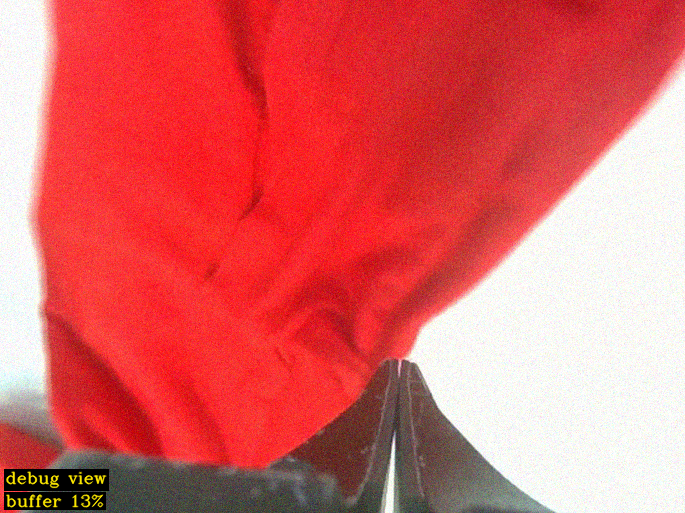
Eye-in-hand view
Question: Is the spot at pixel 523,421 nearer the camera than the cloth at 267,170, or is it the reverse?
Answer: cloth at 267,170

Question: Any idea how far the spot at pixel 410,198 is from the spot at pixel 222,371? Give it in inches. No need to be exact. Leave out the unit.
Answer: 5

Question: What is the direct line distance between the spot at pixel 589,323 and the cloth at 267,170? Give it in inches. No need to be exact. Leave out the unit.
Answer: 6

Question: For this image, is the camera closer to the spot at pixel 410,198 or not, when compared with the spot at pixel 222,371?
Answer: yes

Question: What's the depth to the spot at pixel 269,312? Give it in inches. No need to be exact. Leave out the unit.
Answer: 9

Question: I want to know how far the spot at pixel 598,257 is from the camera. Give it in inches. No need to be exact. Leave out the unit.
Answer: 8

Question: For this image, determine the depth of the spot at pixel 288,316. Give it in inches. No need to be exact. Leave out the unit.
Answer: 9

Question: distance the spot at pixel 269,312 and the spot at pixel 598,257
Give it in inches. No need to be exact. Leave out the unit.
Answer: 6

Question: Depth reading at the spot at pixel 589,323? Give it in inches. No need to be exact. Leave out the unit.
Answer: 9

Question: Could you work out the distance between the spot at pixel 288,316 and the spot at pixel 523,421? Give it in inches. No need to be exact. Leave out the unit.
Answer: 5

